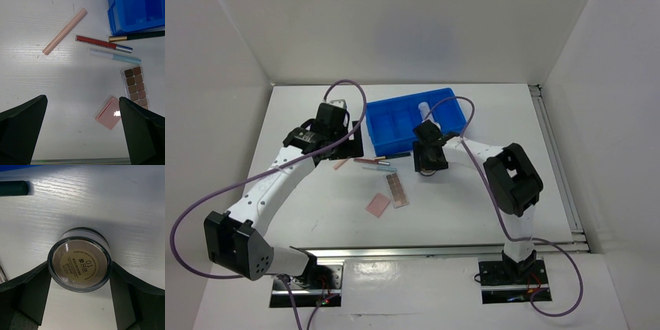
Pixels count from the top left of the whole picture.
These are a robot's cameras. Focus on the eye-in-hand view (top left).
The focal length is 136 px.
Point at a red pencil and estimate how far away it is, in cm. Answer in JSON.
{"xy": [103, 43], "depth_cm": 29.9}
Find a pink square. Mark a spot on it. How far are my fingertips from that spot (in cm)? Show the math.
Where the fingertips would meet: at (82, 98), depth ≈ 14.9 cm
Pink square: at (109, 112), depth ≈ 33.6 cm
Ahead = object depth − fingertip depth = 33.6 − 14.9 = 18.7 cm
Right of the fingertips ≈ 5.9 cm
Down from the fingertips ≈ 5.6 cm
Straight-line distance = √(ahead² + right² + down²) = √(18.7² + 5.9² + 5.6²) = 20.4 cm
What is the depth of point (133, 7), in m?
0.296
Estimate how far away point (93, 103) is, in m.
0.335
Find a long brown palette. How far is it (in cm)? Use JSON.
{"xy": [136, 87], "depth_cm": 33.3}
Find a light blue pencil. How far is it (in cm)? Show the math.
Pixel: (114, 56)
Opposite edges: (88, 51), (141, 62)
Apparent size = √((141 − 88)² + (62 − 51)²) = 54 px
True size ≈ 12.8 cm
Depth = focal length × true size ÷ apparent size = 136 × 12.8 ÷ 54 = 32.2 cm
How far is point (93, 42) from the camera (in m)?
0.298
